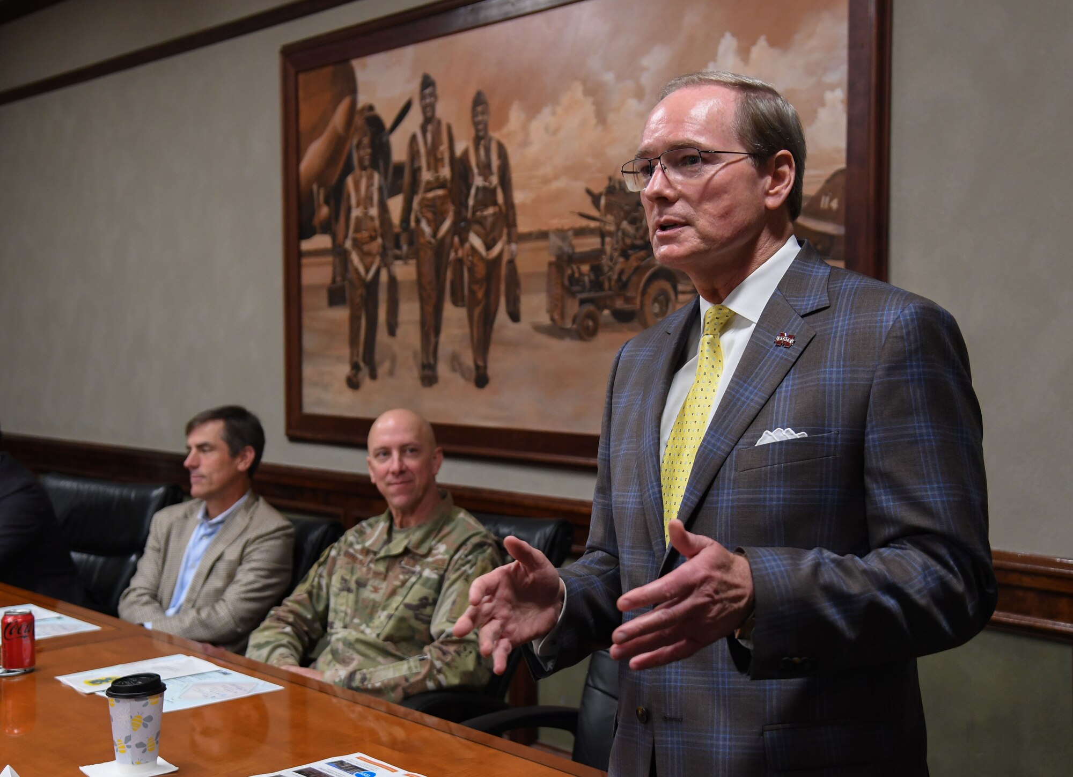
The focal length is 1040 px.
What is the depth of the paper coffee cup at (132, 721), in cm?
168.3
